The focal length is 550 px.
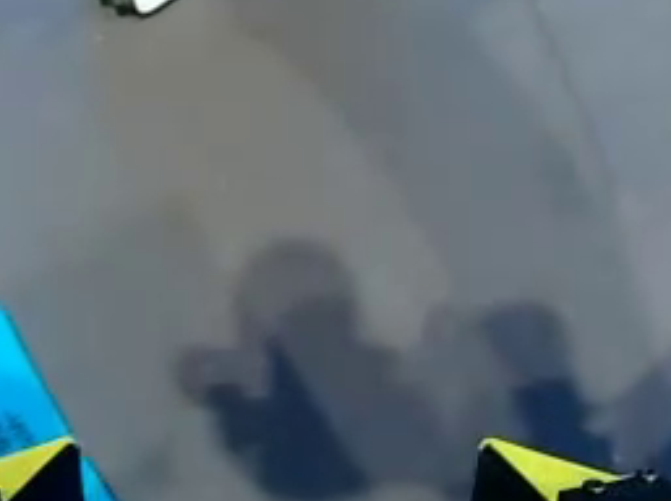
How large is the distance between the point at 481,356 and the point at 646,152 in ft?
0.623

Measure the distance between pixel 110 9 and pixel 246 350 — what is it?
0.854 ft

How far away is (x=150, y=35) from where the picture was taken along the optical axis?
1.136 ft

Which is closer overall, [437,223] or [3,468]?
[3,468]

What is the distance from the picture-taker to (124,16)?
0.348 meters

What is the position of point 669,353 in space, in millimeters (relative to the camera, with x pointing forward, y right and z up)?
(329, 233, -71)

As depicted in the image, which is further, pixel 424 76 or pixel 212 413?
pixel 424 76

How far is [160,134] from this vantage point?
33.6 cm

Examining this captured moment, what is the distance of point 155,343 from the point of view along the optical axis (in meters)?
0.318

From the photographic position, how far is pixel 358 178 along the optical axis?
1.104 ft

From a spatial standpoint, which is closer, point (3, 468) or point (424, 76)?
point (3, 468)

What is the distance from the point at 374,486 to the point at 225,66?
28.2 cm

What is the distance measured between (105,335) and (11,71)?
20.9 centimetres

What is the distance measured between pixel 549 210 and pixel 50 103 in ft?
1.127

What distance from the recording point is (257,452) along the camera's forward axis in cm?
31.1

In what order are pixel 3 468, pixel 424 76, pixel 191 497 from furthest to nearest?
pixel 424 76
pixel 191 497
pixel 3 468

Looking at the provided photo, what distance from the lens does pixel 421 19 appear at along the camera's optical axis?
13.93 inches

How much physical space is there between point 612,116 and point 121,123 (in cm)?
33.8

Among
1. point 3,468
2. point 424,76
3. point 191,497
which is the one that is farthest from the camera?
point 424,76

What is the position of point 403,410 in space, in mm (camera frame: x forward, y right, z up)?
(318, 41, -95)

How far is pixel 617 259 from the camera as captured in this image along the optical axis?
0.336 metres

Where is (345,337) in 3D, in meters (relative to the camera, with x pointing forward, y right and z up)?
(0.323, 0.006, -0.051)

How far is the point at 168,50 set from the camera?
1.132ft
